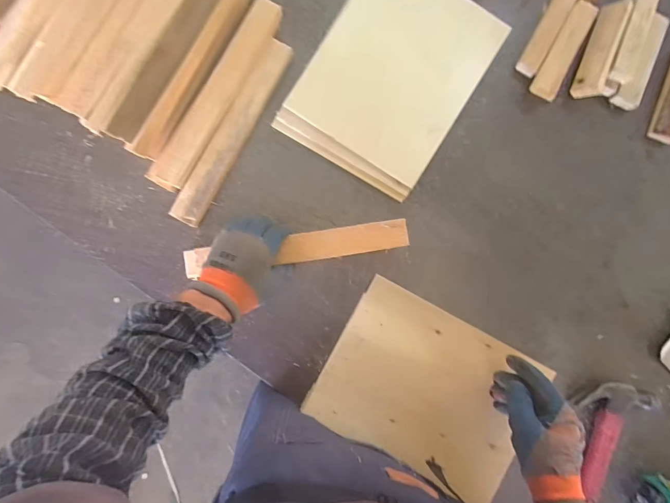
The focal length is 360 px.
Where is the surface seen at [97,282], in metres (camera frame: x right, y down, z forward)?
(-0.913, 0.117, 1.445)

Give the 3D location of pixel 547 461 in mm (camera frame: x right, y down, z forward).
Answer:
(236, 233, 395)

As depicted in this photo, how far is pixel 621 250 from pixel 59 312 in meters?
1.739

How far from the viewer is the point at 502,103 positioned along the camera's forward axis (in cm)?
57.1

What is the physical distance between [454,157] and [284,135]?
0.267 metres

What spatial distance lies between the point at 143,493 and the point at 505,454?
1.289 metres

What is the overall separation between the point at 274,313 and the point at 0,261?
1419 millimetres

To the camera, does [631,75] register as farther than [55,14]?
Yes

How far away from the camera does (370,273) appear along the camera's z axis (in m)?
0.553

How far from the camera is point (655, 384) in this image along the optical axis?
0.553 meters

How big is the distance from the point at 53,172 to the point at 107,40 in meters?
0.222

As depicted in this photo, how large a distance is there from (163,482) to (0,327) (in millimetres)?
822

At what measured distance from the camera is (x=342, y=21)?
0.561 metres

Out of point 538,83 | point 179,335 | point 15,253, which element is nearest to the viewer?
point 179,335

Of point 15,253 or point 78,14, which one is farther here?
point 15,253

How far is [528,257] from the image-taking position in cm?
55.9

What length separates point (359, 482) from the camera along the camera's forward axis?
381 mm

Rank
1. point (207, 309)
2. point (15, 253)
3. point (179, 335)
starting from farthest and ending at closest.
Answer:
point (15, 253)
point (207, 309)
point (179, 335)

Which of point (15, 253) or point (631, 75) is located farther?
point (15, 253)

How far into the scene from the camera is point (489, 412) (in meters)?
0.511

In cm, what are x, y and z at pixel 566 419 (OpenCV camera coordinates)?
(27.0, 19.5, 41.2)

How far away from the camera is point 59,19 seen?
0.437 m

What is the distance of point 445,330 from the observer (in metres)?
0.528
